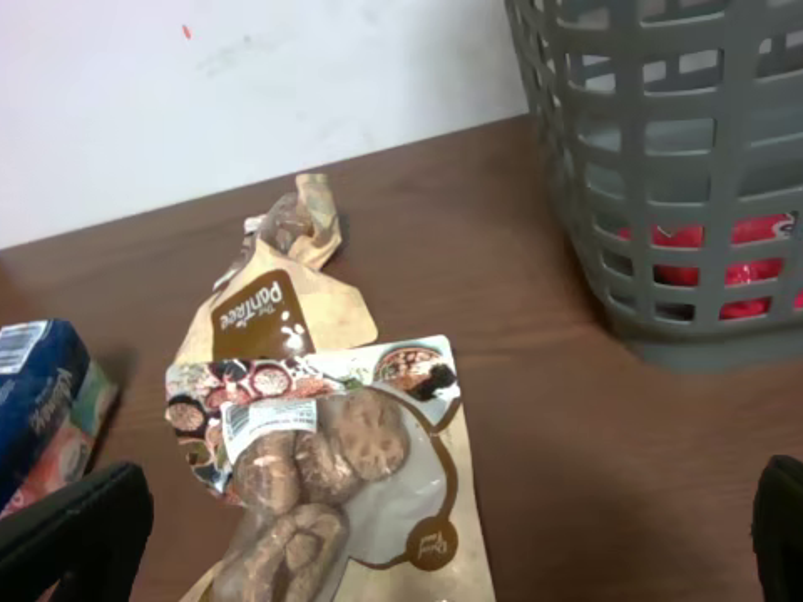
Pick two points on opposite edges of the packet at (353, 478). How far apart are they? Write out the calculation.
Physical span ≈ 12.1 cm
Edge pixels: (221, 492), (470, 467)
Apparent span = √((470 − 221)² + (492 − 467)²) = 250 px
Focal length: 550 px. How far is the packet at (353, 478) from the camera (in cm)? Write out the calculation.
Distance from the camera = focal length × physical span ÷ apparent span = 550 × 12.1 ÷ 250 = 26.6 cm
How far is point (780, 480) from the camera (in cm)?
8.4
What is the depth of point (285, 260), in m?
0.39
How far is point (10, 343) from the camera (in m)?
0.34
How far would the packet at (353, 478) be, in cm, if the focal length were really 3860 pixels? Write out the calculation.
Distance from the camera = focal length × physical span ÷ apparent span = 3860 × 12.1 ÷ 250 = 186.8 cm
